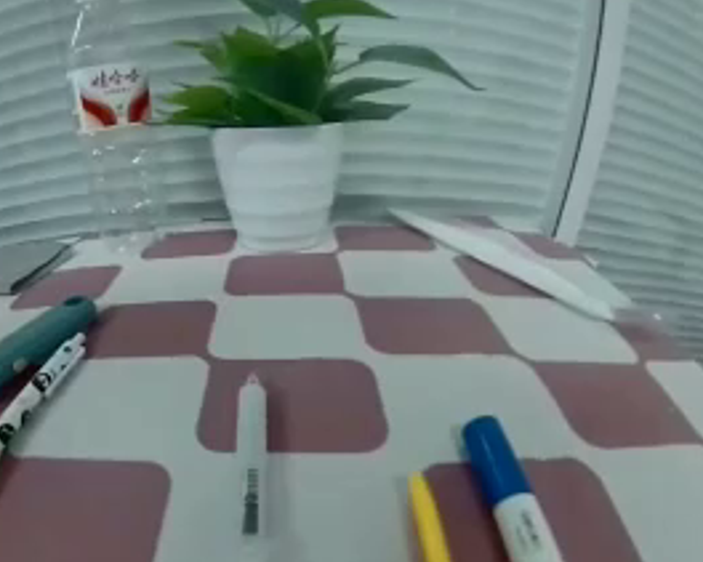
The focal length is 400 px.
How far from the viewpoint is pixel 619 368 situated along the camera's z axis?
0.230 meters

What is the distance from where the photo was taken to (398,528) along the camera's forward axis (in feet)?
0.407

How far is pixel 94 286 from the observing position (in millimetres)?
277

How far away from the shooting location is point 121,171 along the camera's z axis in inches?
12.01

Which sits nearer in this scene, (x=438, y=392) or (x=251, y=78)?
(x=438, y=392)

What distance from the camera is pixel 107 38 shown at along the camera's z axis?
270mm

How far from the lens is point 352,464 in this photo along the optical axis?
0.486 ft

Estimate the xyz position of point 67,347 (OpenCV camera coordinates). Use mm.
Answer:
(-158, 30, 189)

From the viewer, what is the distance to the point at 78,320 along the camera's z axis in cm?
21.3

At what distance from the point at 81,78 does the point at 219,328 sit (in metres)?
0.229

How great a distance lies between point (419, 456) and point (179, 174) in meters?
0.375

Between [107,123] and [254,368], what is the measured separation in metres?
0.236

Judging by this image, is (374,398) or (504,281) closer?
(374,398)

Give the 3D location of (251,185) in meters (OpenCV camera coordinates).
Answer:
(-0.072, -0.074, 0.304)

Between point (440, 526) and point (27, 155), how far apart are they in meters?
0.501

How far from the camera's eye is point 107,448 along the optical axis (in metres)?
0.139

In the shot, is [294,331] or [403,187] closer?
[294,331]
